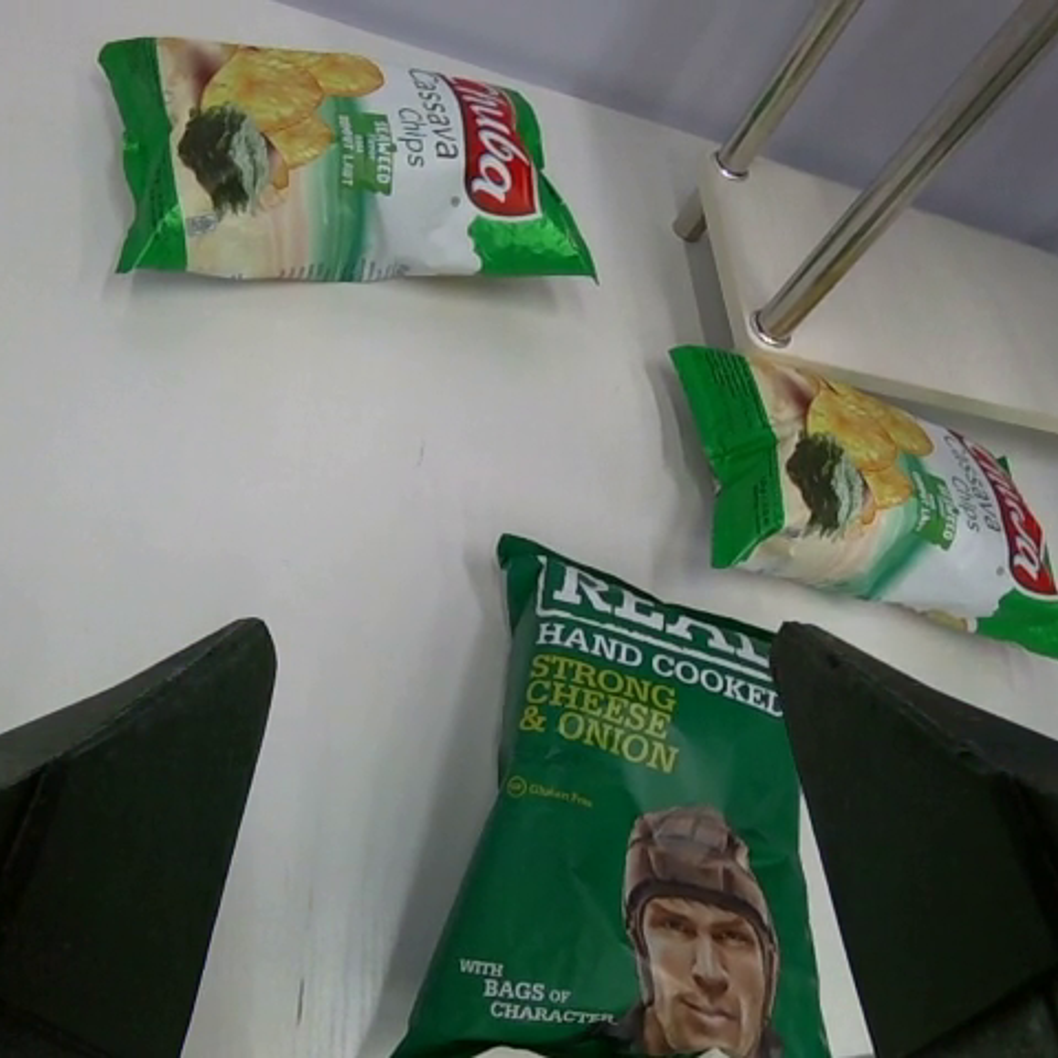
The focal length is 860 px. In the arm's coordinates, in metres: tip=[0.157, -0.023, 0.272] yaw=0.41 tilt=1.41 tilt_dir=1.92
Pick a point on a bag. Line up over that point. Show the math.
Bag: at (276, 164)
Where the gripper would land: (318, 878)
Offset right in the image ~ -0.081 m
Offset up in the image ~ 0.341 m
Image right, in the arm's axes = (cos(yaw), sin(yaw)) = (cos(0.41), sin(0.41)) = (0.917, 0.399)
Image up, in the arm's axes = (-sin(yaw), cos(yaw)) = (-0.399, 0.917)
Move = offset right * image right + offset up * image up = -0.081 * (0.917, 0.399) + 0.341 * (-0.399, 0.917) = (-0.210, 0.280) m
Goal = tip + move = (0.157, -0.023) + (-0.210, 0.280) = (-0.053, 0.257) m
Length of the move = sqrt((-0.210)**2 + 0.280**2) = 0.350 m
Lined up before moving (within 0.02 m)? 0.350 >= 0.02, so no
